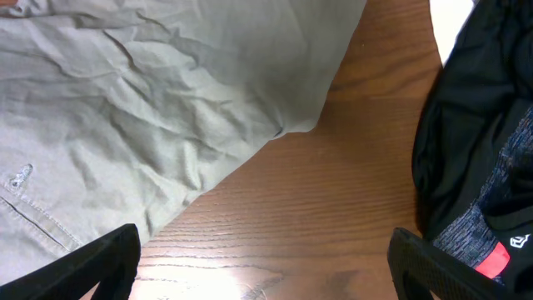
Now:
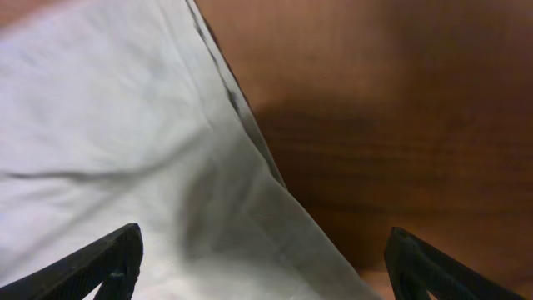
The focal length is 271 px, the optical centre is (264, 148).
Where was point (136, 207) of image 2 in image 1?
[101, 80]
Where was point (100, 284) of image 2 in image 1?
on the gripper
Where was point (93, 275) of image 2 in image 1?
on the gripper
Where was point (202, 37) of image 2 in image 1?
out of view
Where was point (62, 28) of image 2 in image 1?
out of view
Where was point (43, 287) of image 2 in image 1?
on the gripper
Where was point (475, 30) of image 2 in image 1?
out of view
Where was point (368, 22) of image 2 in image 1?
out of view
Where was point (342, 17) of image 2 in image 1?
out of view
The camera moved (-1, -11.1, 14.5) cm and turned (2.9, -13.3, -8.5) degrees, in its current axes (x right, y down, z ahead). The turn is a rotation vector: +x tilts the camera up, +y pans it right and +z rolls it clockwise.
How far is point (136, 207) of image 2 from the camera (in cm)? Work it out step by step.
Same point in image 1: (101, 80)
Lens distortion: small
With the camera's turn undone = (101, 80) rotated by (-2.9, 13.3, 8.5) degrees = (188, 84)
Shift in y = 84 - 207 = -123 px
Pixels from centre = 84 - 148 = -64 px
Depth = (focal length × move down - pixels from centre × move ahead) / shift = (271 × (-11.1) - (-64) × 14.5) / (-123) = (-3008.1 - (-928)) / (-123) = -2080.1 / (-123) = 16.9 cm
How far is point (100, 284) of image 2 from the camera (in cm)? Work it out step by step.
Same point in image 1: it moves with the camera, so can't triangulate
Estimated depth ≈ 8.2 cm
